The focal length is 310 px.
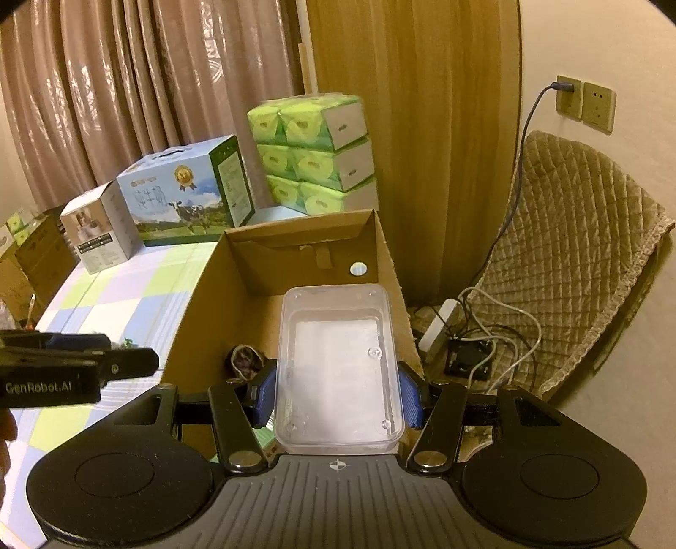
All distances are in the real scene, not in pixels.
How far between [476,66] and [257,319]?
0.73 metres

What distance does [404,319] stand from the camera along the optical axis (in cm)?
26.5

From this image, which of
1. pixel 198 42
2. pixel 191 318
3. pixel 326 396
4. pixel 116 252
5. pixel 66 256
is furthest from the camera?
pixel 66 256

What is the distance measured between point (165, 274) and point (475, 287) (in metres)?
0.78

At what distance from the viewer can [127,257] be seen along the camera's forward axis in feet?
2.19

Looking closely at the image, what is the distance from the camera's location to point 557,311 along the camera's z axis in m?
0.55

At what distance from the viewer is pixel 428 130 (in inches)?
25.75

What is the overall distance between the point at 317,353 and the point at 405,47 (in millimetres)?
693

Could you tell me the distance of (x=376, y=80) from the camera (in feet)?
1.87

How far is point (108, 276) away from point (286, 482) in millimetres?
800

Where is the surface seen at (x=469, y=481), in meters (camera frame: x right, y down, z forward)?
(0.025, 0.035, 0.048)

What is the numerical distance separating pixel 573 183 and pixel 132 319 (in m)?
0.89

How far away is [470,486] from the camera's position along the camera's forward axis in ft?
0.15

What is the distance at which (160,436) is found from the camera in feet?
0.19

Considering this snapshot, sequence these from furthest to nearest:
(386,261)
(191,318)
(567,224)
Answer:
(567,224) → (386,261) → (191,318)

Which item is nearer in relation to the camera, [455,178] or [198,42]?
[455,178]

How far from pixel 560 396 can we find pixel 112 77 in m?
2.17

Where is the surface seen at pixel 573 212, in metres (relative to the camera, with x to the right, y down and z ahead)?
(0.460, -0.156, 0.476)

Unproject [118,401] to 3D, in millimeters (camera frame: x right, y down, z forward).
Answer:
(-328, 163, 375)

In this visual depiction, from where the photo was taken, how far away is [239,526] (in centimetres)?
3.9

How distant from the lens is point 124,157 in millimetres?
1317

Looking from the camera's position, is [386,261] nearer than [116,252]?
Yes

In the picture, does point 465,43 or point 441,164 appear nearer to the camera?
point 465,43
